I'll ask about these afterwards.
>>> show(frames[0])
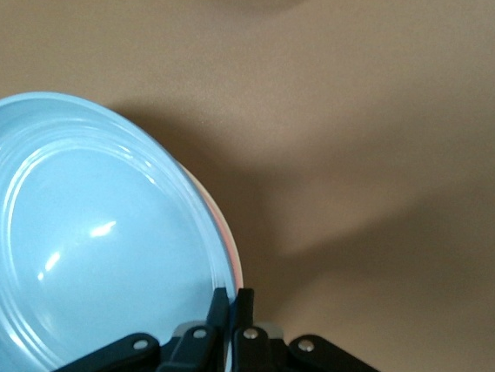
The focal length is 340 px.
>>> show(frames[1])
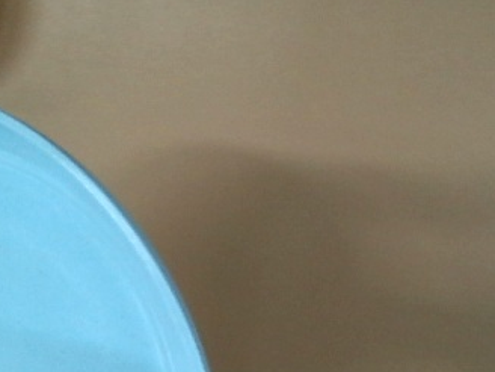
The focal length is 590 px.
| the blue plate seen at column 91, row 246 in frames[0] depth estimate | 16.6 cm |
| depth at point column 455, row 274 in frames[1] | 36.8 cm |
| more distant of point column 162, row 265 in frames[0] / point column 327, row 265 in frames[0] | point column 327, row 265 in frames[0] |
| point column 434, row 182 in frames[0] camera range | 20.1 cm |
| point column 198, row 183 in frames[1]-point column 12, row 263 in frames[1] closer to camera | point column 12, row 263 in frames[1] |
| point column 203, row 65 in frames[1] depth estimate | 36.7 cm |
